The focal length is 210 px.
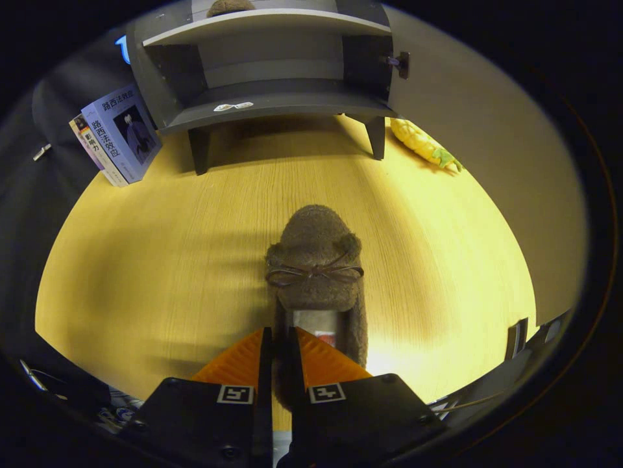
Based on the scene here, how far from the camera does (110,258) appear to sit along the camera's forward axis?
23.0 centimetres

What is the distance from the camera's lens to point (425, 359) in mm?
201

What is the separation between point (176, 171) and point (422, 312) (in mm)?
511

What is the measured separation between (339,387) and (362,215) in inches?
11.10

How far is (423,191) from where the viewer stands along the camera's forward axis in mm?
370

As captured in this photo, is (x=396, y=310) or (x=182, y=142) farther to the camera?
(x=182, y=142)

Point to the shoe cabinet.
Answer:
[266,71]

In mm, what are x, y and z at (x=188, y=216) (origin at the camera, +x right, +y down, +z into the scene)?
(-190, -34, 291)

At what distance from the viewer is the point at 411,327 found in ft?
0.742

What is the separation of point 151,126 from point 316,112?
0.430 metres

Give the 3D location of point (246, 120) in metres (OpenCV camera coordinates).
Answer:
(-0.162, -0.358, 0.484)

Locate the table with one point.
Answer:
[152,260]

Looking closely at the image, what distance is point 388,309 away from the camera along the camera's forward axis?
0.786ft

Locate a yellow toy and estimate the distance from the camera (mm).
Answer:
(423, 143), 371 mm

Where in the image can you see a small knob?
(400, 64)

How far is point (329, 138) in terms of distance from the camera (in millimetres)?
444

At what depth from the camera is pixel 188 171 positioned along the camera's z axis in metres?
0.352

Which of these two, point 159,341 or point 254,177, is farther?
point 254,177

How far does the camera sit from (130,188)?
32.4 centimetres

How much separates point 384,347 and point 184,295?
0.849 feet
